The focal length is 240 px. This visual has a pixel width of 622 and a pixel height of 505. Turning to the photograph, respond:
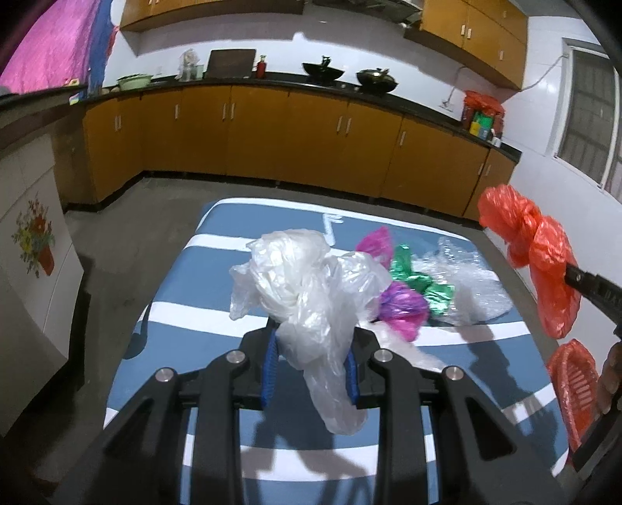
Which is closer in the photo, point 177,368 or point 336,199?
point 177,368

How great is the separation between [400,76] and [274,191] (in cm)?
151.1

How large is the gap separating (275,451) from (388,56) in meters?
2.348

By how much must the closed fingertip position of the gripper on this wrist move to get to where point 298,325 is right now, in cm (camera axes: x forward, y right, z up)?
(-4.7, -0.4, 0.9)

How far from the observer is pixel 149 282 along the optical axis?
839 mm

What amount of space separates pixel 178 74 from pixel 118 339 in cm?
207.3

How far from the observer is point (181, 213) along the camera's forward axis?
1.265 meters

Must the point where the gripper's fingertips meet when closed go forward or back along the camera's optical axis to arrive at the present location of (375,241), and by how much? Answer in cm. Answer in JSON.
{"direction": "forward", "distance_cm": 10.5}

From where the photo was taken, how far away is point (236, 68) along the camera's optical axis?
147.4cm

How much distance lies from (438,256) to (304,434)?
33.7 cm

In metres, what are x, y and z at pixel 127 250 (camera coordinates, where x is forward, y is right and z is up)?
(0.948, -0.926, 0.018)

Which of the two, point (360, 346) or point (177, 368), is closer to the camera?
point (360, 346)

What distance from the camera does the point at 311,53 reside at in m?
1.451

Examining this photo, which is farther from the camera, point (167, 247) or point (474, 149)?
point (474, 149)

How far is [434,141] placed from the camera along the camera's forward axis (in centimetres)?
139.2

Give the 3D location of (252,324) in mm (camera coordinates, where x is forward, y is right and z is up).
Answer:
(226, -57, -70)

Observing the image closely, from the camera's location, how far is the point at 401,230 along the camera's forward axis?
430mm

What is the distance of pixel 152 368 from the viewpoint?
161 millimetres

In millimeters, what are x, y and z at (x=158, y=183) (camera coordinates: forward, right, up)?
(1517, -1168, 542)

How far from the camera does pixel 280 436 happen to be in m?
0.144

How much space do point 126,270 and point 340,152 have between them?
144.4 centimetres

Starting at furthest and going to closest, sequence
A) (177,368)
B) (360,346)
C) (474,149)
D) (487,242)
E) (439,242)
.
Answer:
(487,242) → (474,149) → (439,242) → (177,368) → (360,346)

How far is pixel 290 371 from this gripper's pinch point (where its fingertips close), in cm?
9.4

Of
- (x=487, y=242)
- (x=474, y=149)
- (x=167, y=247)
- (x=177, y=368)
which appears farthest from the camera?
(x=487, y=242)

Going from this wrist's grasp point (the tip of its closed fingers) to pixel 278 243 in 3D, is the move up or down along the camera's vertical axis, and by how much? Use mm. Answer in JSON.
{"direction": "up", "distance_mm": 39}

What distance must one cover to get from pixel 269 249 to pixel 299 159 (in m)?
1.563

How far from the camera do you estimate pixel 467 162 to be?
57.13 inches
